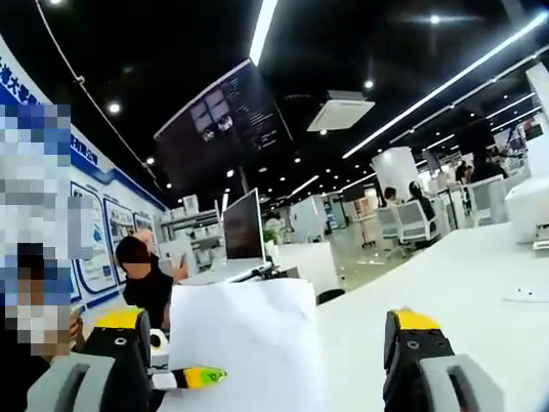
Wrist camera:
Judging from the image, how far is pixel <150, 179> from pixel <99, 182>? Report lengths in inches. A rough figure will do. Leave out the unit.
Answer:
88
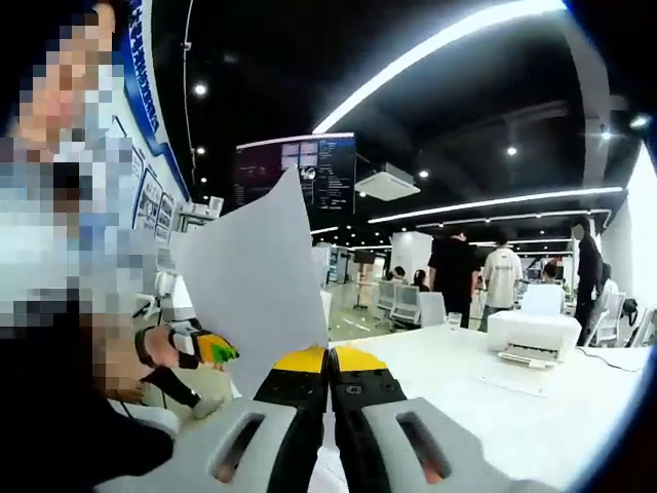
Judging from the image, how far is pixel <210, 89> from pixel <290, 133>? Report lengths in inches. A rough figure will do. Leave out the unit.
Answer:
53
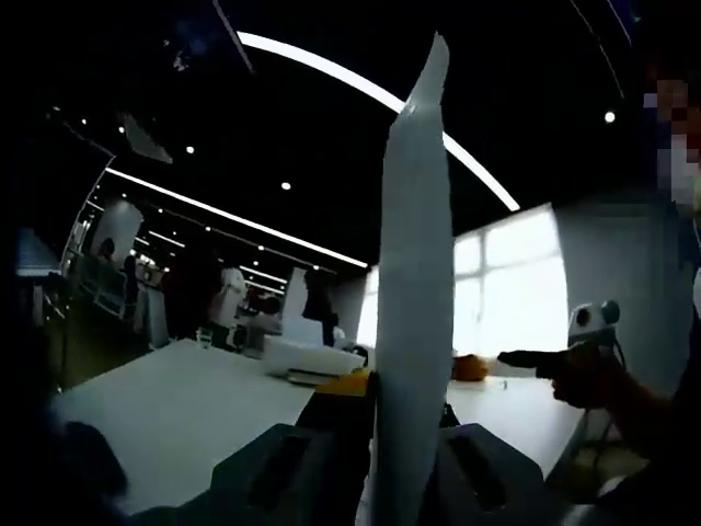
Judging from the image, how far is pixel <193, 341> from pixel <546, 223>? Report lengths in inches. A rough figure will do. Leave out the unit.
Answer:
132
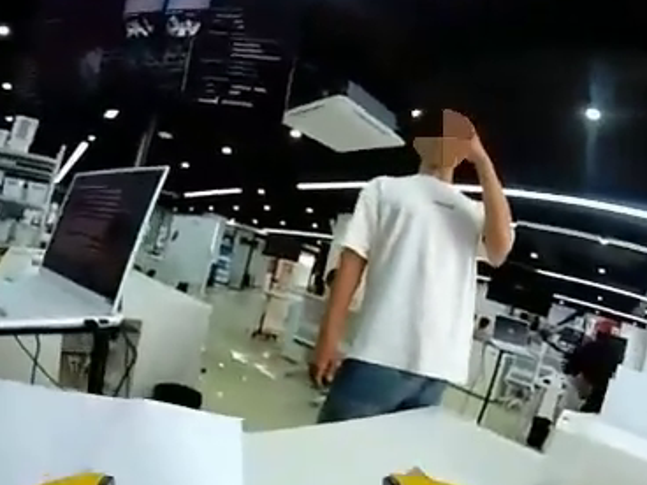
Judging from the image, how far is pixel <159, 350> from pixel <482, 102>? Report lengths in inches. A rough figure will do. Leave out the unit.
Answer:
121
